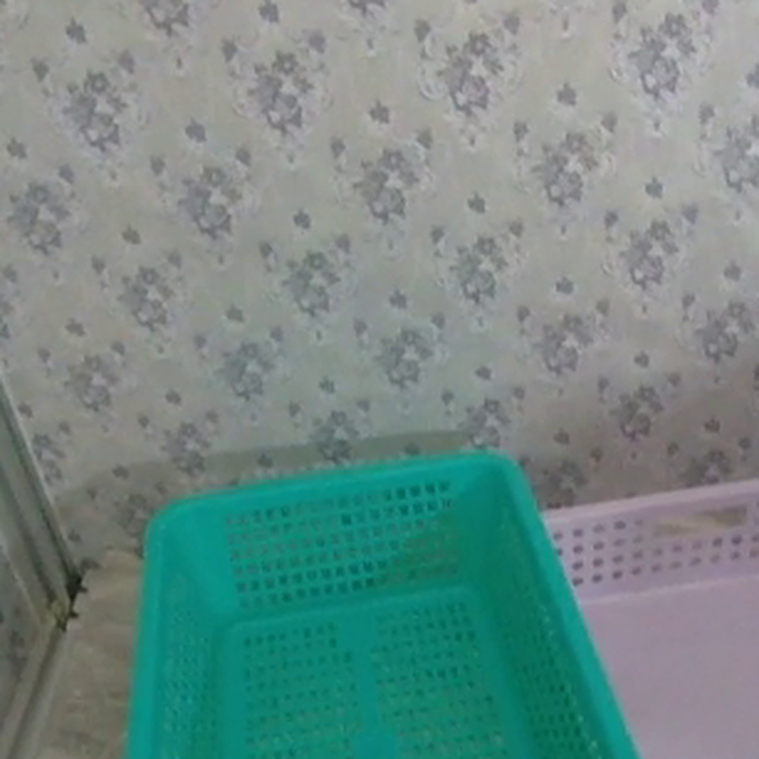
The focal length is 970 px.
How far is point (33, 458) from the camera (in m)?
0.760
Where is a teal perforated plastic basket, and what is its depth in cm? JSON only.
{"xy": [354, 629], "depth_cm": 71.5}
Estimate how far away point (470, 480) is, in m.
0.698
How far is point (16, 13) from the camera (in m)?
0.565
